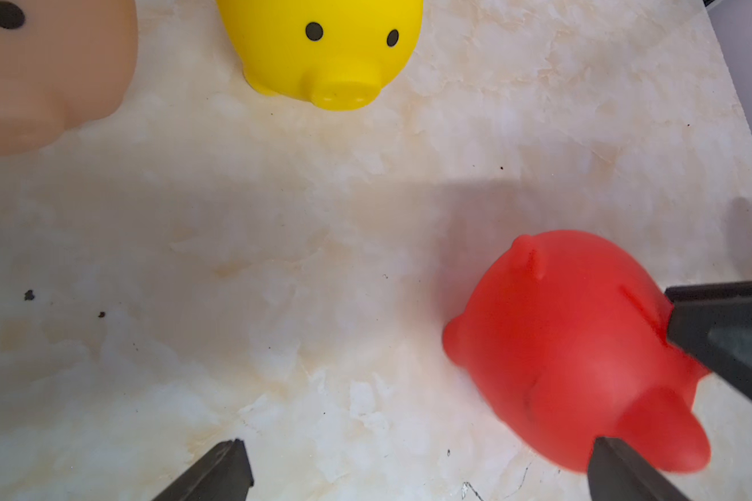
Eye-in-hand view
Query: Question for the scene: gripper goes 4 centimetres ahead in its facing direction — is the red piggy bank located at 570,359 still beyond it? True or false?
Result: True
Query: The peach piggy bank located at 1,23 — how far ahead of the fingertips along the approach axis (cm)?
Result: 6.0 centimetres
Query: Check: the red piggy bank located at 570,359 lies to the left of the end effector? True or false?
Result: False
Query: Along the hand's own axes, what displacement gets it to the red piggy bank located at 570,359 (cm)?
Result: Right by 6.3 centimetres, down by 2.1 centimetres and forward by 5.8 centimetres
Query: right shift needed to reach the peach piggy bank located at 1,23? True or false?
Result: False
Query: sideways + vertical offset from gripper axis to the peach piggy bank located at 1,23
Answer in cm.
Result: Left by 11.6 centimetres and up by 9.2 centimetres
